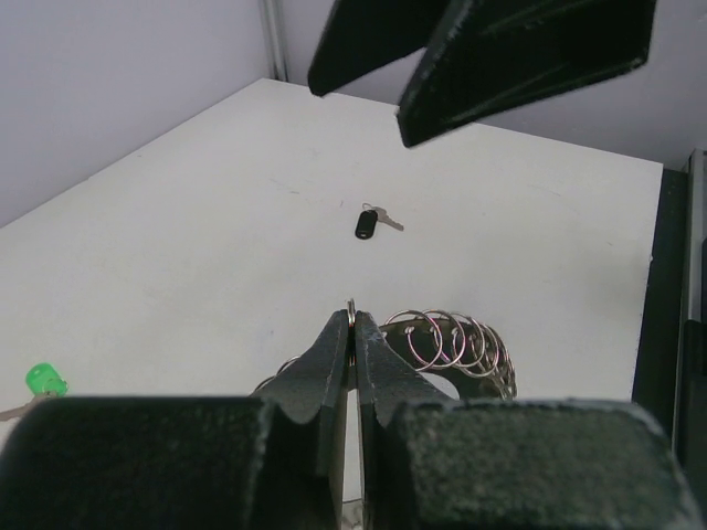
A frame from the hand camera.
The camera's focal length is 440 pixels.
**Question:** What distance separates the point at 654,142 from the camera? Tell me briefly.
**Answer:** 632 millimetres.

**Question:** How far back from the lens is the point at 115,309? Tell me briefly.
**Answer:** Roughly 433 millimetres.

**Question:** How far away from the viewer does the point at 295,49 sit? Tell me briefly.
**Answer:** 834 millimetres, roughly.

